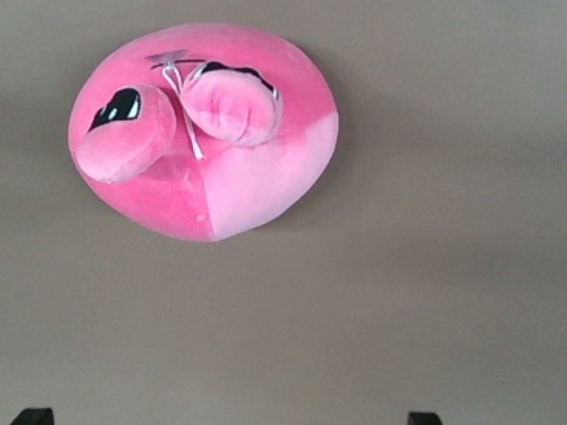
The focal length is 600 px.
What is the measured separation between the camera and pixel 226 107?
1.008 feet

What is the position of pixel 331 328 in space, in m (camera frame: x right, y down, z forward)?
(0.044, 0.108, 0.558)

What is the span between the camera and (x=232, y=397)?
588 millimetres

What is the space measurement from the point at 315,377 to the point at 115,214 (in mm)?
245

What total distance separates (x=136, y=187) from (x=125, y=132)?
76mm

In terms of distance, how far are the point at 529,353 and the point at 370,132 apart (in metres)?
0.26

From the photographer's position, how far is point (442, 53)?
0.47m

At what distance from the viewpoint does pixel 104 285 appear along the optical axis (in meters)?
0.55

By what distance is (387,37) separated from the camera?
1.537 ft

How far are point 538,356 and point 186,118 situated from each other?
0.41 metres

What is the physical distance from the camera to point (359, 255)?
0.53m

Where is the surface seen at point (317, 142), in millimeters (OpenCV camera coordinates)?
(23, -47, 406)

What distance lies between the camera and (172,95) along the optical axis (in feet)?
1.10

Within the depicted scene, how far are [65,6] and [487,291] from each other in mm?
431

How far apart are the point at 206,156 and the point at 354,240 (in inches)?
8.42

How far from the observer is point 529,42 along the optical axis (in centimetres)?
46.6

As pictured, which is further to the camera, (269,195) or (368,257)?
(368,257)

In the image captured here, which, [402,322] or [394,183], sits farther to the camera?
[402,322]

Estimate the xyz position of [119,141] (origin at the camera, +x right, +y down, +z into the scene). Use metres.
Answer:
(-0.084, -0.036, 0.305)

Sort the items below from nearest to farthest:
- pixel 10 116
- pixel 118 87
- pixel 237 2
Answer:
pixel 118 87
pixel 237 2
pixel 10 116

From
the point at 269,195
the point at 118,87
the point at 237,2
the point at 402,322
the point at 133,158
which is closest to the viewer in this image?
the point at 133,158

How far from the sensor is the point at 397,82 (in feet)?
1.57
